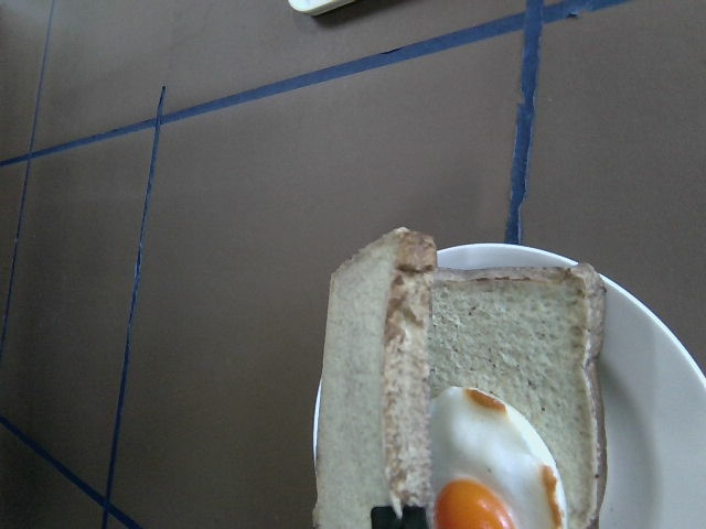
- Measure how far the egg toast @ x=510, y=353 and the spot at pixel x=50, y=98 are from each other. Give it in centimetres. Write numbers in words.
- Eighty-three centimetres.
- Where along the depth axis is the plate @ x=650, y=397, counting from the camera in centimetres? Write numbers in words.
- Twenty centimetres.
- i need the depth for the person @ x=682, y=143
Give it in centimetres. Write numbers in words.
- Can't see any person.
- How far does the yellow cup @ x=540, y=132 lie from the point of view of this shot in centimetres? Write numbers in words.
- Can't see any yellow cup.
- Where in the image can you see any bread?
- x=359, y=408
